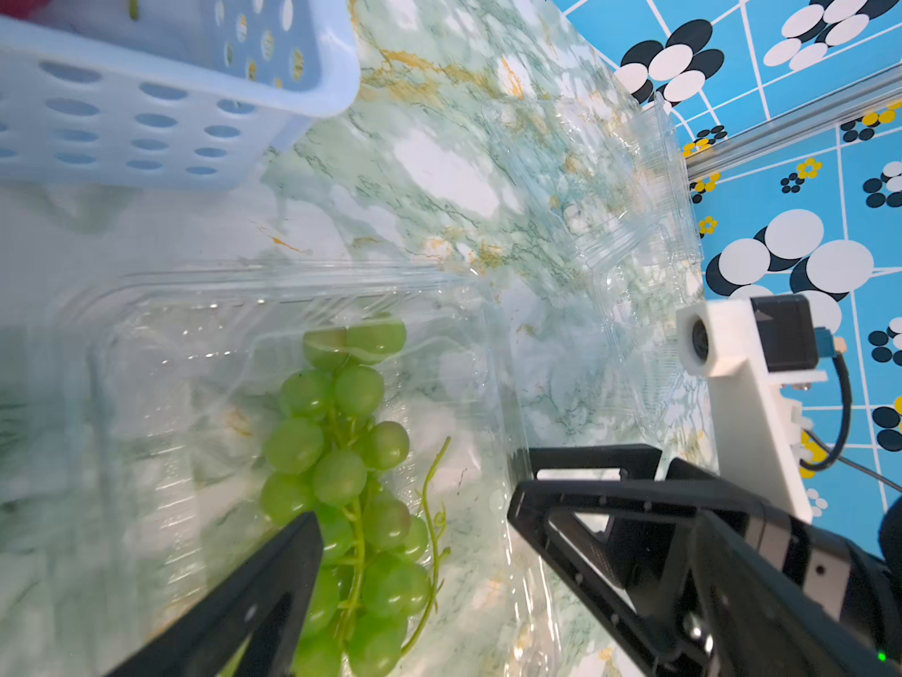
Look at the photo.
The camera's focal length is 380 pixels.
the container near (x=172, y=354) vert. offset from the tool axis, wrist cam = up by 1.5 cm
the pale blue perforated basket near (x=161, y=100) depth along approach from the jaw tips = 4.4 cm
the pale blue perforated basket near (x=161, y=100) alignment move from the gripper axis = left by 8.4 cm, up by 9.1 cm
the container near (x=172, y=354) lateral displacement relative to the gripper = left by 11.9 cm
